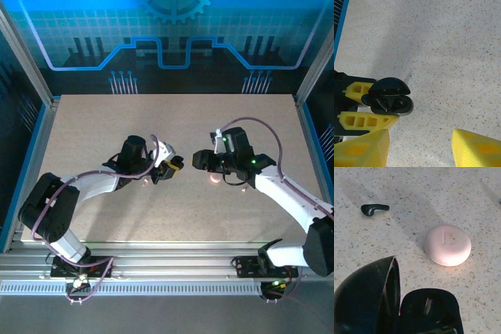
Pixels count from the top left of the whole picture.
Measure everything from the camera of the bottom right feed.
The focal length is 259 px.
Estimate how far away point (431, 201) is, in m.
0.32
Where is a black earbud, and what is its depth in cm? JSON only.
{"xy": [374, 209], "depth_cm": 29.1}
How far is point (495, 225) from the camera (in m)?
0.32
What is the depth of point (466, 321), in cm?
23.6
